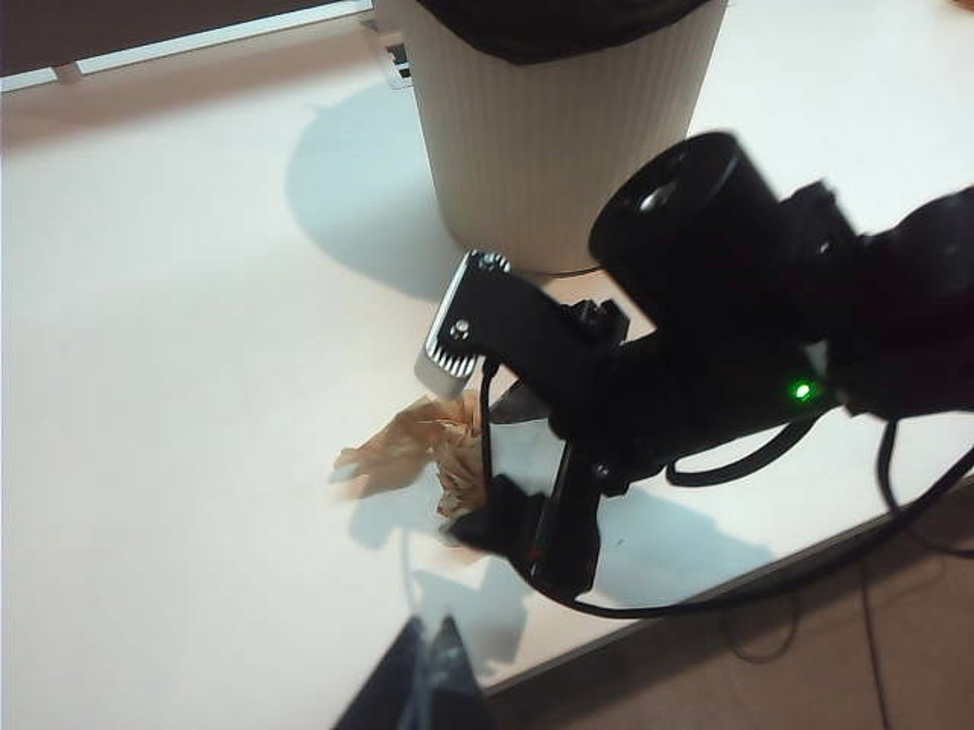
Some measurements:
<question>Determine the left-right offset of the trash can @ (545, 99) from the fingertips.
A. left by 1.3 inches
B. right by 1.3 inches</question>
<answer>B</answer>
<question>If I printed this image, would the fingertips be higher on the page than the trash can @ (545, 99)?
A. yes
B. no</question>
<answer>B</answer>
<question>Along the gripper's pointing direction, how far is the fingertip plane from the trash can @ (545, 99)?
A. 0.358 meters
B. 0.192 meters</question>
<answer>A</answer>
